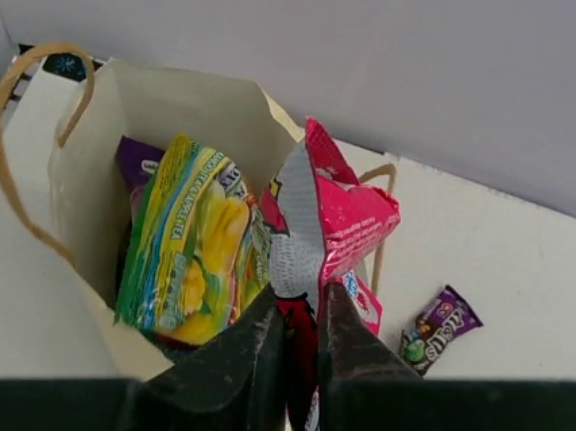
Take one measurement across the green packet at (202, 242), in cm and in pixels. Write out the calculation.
Real size ≈ 11.2 cm
Endpoints: (172, 338), (229, 160)
Size in the image = √((229 - 172)² + (338 - 160)²) = 187 px
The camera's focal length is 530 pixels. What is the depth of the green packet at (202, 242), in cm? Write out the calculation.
Depth = focal length × real size / size in the image = 530 × 11.2 / 187 = 31.7 cm
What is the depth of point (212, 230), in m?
0.319
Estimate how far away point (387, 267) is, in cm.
62.3
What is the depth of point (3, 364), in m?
0.472
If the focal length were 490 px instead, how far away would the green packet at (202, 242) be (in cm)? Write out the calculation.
Depth = focal length × real size / size in the image = 490 × 11.2 / 187 = 29.3 cm
